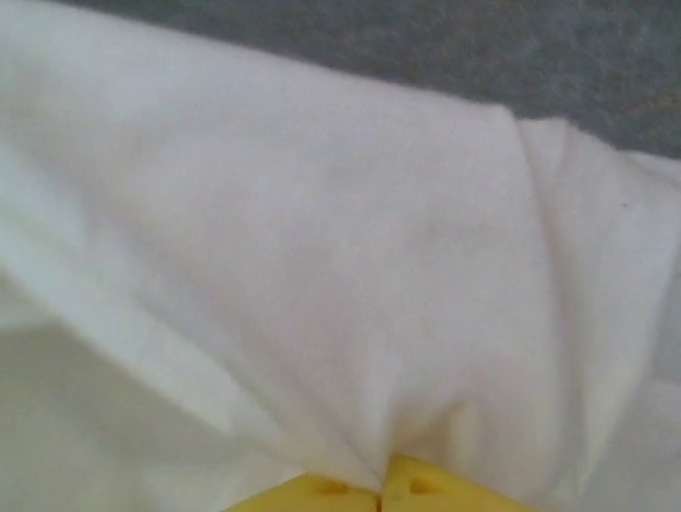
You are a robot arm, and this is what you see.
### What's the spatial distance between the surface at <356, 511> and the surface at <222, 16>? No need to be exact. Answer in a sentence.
Measured in 3D, the distance from the surface at <356, 511> to the surface at <222, 16> is 35 cm.

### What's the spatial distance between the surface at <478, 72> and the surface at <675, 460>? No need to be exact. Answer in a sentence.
Measured in 3D, the distance from the surface at <478, 72> to the surface at <675, 460> is 19 cm.

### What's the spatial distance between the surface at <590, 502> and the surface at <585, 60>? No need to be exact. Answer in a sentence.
Measured in 3D, the distance from the surface at <590, 502> to the surface at <585, 60> is 19 cm.

